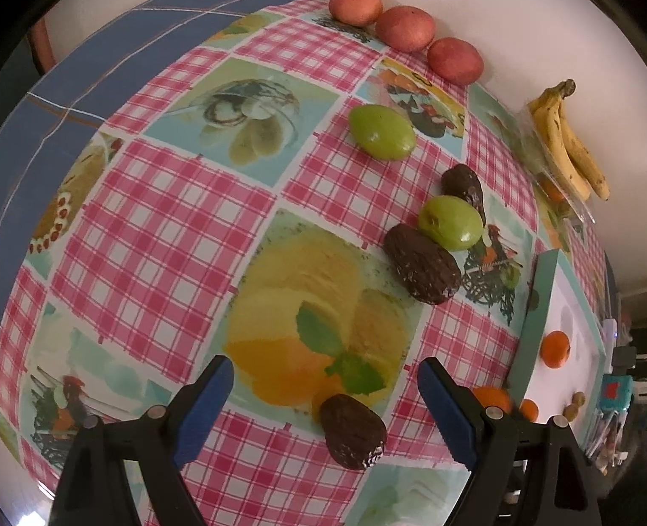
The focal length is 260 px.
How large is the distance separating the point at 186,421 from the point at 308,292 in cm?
9.8

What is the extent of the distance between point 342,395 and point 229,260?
98mm

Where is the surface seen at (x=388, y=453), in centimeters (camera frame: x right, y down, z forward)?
(4.4, 12.6, 13.5)

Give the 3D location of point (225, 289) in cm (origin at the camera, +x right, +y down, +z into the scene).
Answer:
(-5.4, 1.4, 13.6)

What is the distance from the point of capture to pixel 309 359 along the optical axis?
0.456ft

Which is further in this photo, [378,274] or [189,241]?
[378,274]

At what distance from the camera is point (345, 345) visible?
146mm

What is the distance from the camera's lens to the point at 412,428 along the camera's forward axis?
5.67 inches

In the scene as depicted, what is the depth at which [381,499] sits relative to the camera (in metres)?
0.123

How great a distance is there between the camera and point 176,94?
0.510 ft

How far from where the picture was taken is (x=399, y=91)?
21.3 cm

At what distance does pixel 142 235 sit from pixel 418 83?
0.302 m

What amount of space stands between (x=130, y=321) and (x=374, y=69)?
302 mm

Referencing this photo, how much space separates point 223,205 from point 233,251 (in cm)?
3.0

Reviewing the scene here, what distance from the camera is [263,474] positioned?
0.112 meters

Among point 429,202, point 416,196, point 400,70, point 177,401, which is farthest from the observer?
point 400,70

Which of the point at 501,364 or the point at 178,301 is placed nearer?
the point at 178,301

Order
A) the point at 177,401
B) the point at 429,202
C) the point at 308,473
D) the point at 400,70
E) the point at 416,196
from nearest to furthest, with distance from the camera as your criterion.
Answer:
the point at 177,401
the point at 308,473
the point at 429,202
the point at 416,196
the point at 400,70

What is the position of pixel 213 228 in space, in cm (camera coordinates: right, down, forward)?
(-6.4, -2.1, 14.2)

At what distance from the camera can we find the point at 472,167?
0.214 m

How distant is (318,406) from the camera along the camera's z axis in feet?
0.437

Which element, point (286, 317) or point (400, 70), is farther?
point (400, 70)

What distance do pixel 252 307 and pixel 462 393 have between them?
0.365ft
